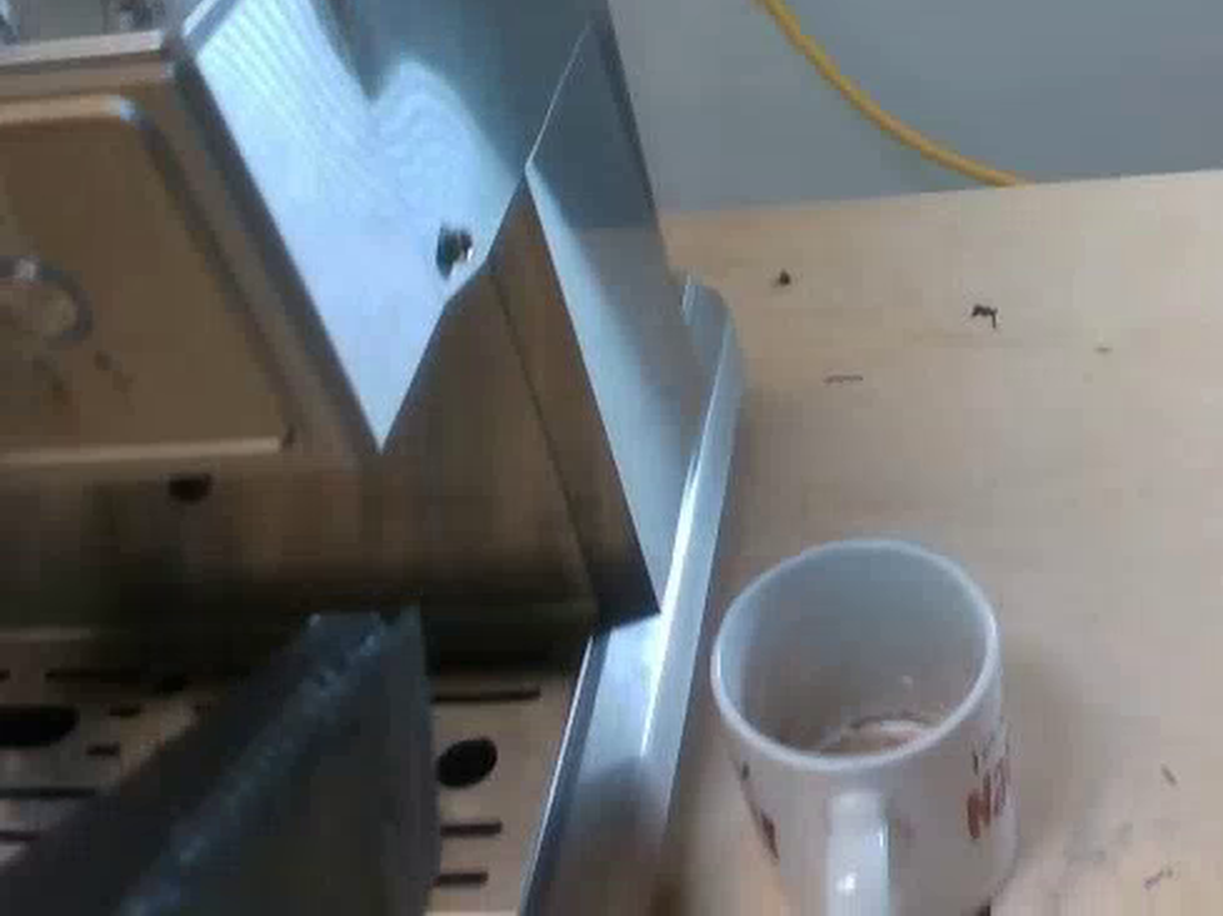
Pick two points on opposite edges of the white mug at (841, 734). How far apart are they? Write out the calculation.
True size ≈ 7.6 cm
Opposite edges: (729, 746), (1003, 718)
Size in pixels = sqrt((1003 - 729)^2 + (746 - 718)^2) = 275 px
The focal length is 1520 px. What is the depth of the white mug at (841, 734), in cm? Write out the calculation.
Distance from the camera = focal length * true size / size in pixels = 1520 * 7.6 / 275 = 42.0 cm
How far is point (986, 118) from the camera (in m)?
1.130
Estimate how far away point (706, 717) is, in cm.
53.5
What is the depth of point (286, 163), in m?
0.282
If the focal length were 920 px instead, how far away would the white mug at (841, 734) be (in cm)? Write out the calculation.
Distance from the camera = focal length * true size / size in pixels = 920 * 7.6 / 275 = 25.4 cm
